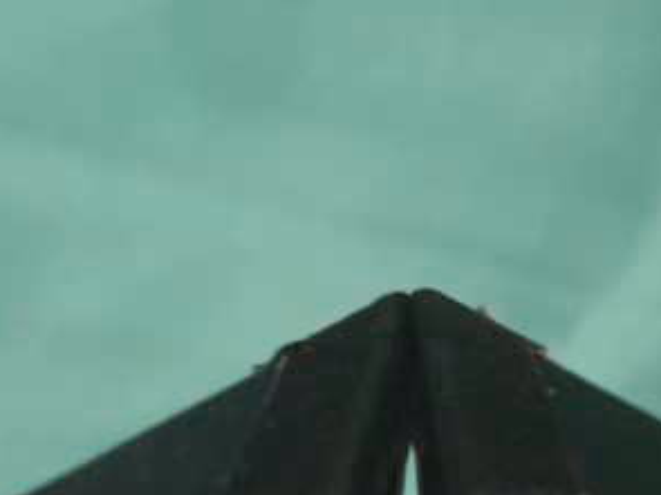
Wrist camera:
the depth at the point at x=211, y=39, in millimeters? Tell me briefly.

Seen from the camera, the point at x=211, y=39 lies at a depth of 416 millimeters.

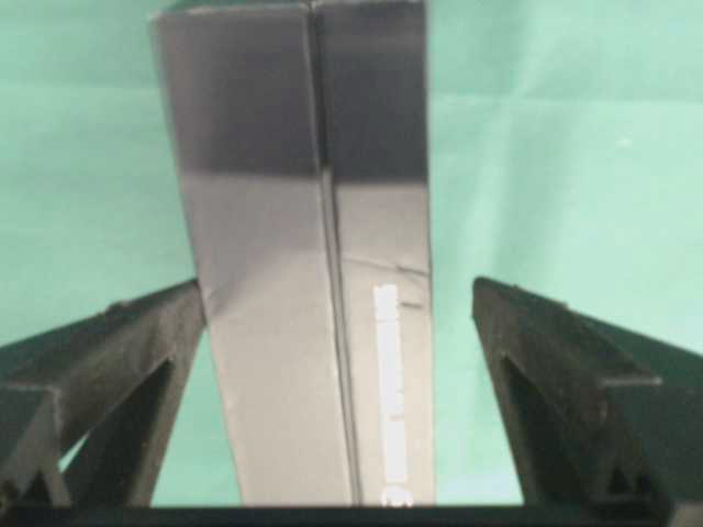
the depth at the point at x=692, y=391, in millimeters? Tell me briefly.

Seen from the camera, the point at x=692, y=391 lies at a depth of 91 millimeters.

